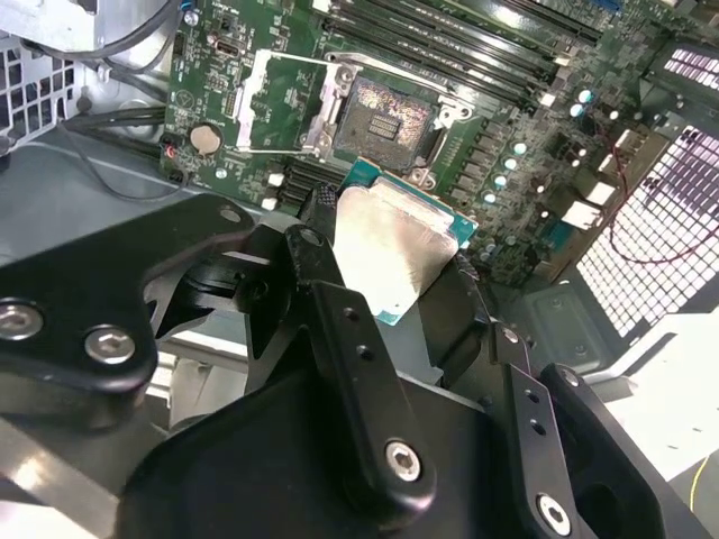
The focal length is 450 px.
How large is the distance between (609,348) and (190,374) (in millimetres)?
358

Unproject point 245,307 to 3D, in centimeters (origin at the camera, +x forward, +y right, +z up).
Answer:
(10.9, -2.7, -1.0)

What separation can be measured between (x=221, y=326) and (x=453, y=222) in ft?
0.447

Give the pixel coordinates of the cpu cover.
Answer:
[239, 103]

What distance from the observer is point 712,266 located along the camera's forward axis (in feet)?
0.728

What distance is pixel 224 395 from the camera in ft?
1.279

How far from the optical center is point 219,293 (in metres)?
0.105

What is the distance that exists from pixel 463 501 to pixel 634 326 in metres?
0.237

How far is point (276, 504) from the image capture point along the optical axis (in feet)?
0.187

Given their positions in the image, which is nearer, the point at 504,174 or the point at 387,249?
the point at 387,249

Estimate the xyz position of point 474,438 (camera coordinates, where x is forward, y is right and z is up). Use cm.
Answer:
(8.3, 2.2, -3.2)

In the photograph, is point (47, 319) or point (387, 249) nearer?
point (47, 319)

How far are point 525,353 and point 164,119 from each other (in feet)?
0.971

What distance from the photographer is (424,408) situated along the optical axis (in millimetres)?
84

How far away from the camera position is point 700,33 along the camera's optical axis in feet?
0.685

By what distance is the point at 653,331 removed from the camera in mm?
231

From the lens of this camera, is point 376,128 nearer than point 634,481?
No

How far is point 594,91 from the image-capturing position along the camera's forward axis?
286 millimetres
